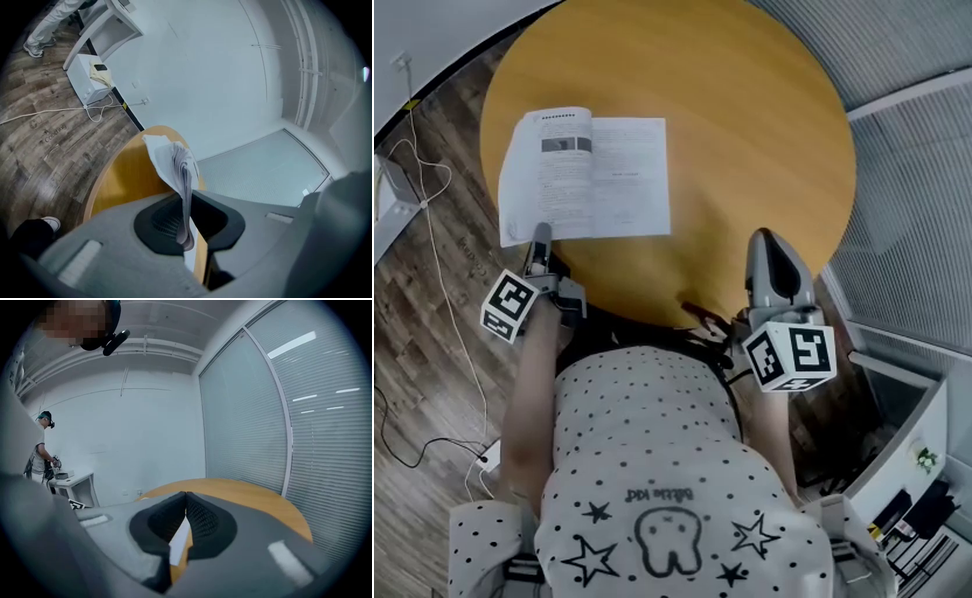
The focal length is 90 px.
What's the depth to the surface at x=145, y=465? approximately 1.34 m
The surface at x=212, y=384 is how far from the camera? approximately 1.10 m
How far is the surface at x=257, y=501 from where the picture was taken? approximately 0.40 m
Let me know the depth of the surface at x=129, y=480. approximately 1.25 m
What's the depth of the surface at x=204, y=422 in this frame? approximately 1.38 m
